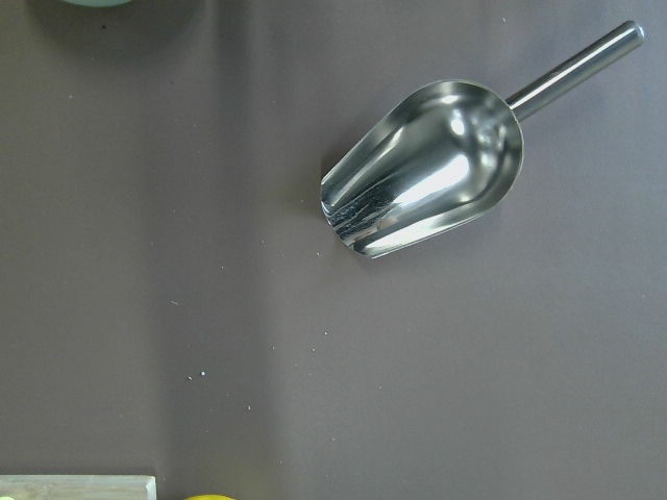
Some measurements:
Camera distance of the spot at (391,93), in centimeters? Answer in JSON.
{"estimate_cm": 36.5}
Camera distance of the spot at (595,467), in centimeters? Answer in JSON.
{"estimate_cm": 38.8}
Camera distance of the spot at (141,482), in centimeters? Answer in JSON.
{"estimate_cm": 38.4}
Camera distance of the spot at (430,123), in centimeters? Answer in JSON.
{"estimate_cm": 34.0}
